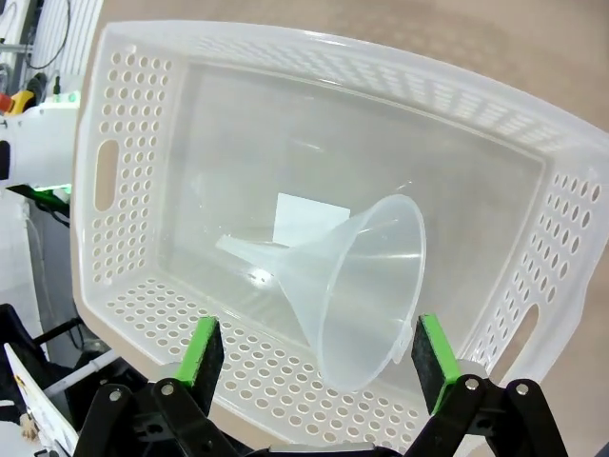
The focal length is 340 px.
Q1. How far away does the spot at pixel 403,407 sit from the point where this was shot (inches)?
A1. Approx. 8.8 in

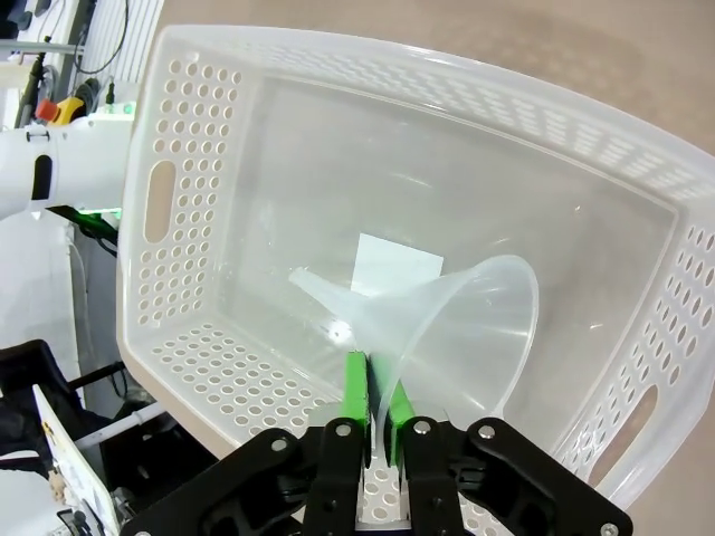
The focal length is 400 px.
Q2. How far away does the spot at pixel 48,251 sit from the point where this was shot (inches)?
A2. Approx. 78.8 in

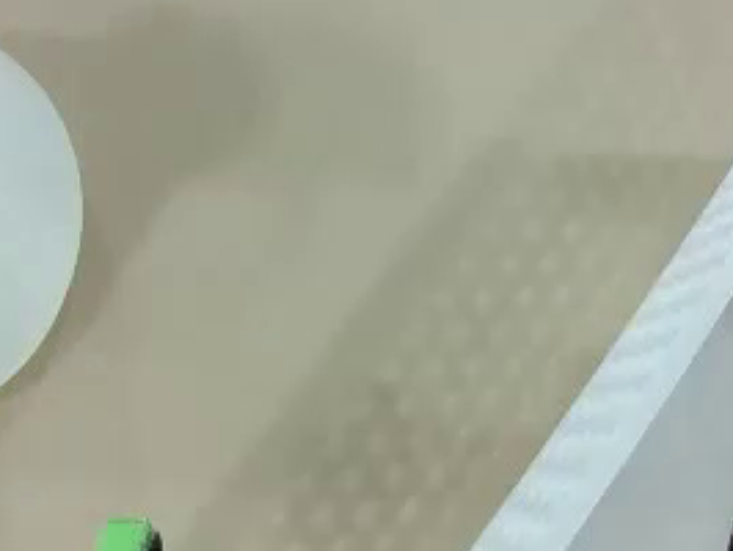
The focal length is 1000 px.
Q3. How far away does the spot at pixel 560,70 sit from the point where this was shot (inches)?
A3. Approx. 11.0 in

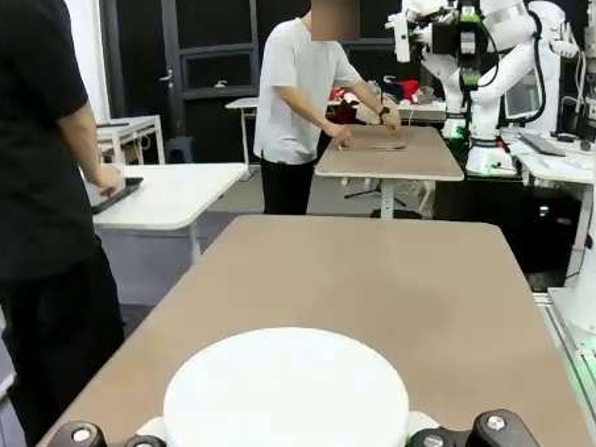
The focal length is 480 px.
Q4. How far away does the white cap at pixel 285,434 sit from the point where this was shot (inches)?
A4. Approx. 3.3 in

